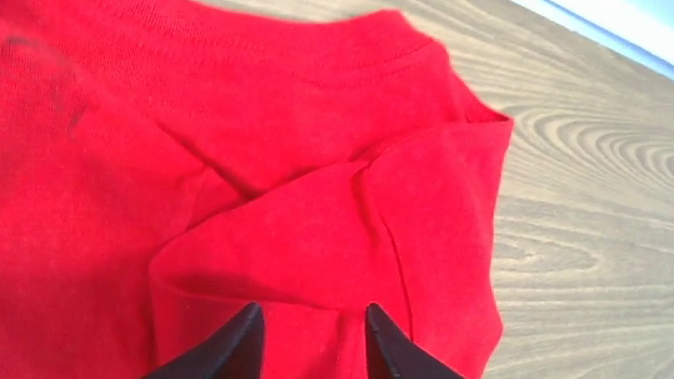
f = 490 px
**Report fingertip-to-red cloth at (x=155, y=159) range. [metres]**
0.077 meters

